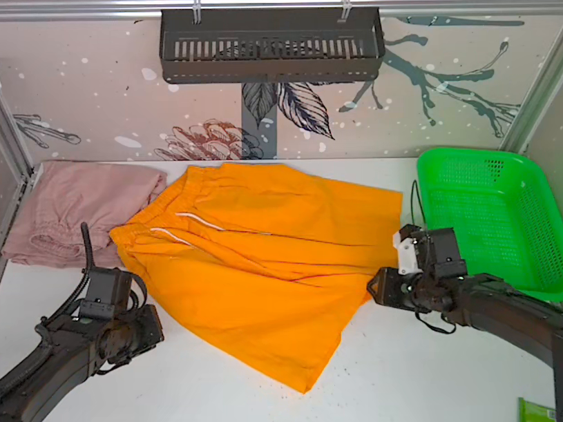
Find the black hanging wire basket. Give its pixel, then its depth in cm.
(223, 45), 107.6 cm
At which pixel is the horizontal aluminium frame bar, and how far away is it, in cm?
(175, 7), 91.6 cm
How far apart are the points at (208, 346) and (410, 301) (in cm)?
37.0
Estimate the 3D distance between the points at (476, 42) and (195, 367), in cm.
85.5
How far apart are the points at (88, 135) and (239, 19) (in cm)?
48.6
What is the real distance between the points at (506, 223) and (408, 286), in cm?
43.4
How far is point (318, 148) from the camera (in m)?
1.248
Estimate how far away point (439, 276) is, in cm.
74.7
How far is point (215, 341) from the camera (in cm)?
93.2
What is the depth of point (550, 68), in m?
1.041
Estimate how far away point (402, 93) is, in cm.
112.6
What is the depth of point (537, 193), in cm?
106.2
